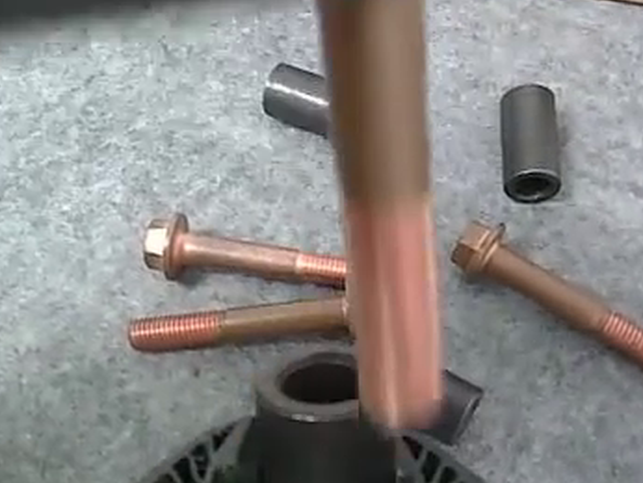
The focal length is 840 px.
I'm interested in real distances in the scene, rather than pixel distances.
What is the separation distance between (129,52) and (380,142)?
0.822 ft

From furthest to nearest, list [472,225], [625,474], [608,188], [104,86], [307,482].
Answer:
[104,86]
[608,188]
[472,225]
[625,474]
[307,482]

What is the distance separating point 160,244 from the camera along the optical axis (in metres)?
0.251

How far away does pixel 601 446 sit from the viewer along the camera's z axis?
0.739ft

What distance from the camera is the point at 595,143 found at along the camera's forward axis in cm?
27.4

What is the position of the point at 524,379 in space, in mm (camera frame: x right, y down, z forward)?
(59, 40, 237)

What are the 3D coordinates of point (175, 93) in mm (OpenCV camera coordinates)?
(-50, -51, 300)

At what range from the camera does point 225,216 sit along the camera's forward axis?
10.78 inches

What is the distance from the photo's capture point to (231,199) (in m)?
0.277

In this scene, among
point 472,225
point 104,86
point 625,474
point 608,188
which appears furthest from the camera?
point 104,86

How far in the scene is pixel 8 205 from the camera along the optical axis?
0.927 ft

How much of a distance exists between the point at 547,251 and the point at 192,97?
13.3 cm

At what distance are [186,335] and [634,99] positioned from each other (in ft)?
0.550

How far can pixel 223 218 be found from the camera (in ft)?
0.897

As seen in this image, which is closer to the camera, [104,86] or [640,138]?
[640,138]

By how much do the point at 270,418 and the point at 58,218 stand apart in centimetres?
18.6

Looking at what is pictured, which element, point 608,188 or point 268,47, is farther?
point 268,47

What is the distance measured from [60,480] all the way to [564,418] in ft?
0.467

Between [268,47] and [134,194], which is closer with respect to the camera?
[134,194]

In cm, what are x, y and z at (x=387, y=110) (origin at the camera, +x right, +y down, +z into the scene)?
(0.6, -1.2, 7.7)

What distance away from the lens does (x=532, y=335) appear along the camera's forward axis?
0.798ft

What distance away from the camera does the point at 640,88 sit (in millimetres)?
285

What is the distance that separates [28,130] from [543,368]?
0.189 meters
